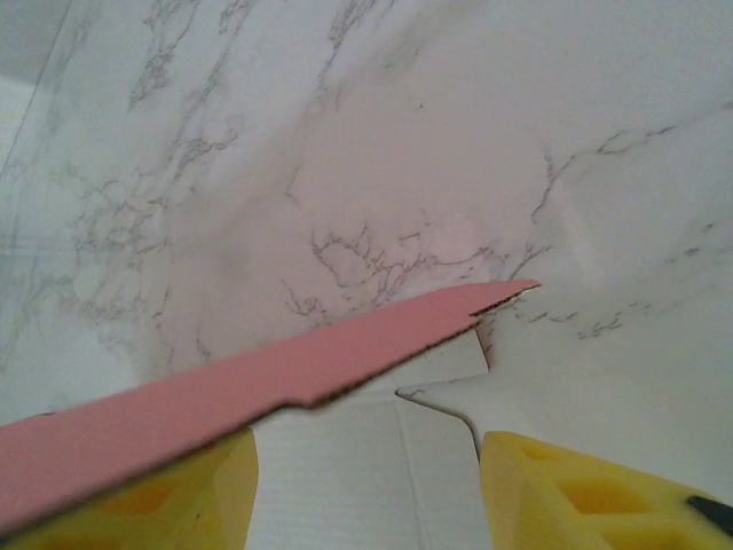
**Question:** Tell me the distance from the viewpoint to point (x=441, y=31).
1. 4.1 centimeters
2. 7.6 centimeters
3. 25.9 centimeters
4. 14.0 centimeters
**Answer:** 4. 14.0 centimeters

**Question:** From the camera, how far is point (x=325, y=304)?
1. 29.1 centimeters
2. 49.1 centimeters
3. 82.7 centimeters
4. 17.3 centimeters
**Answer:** 4. 17.3 centimeters

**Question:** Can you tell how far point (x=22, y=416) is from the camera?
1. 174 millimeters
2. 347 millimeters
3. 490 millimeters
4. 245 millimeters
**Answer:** 3. 490 millimeters

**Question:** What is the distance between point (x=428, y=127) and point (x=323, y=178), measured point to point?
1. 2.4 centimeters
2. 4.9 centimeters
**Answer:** 2. 4.9 centimeters

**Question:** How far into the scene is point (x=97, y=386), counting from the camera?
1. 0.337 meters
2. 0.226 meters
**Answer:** 1. 0.337 meters

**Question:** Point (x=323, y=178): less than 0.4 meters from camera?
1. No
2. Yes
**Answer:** 2. Yes

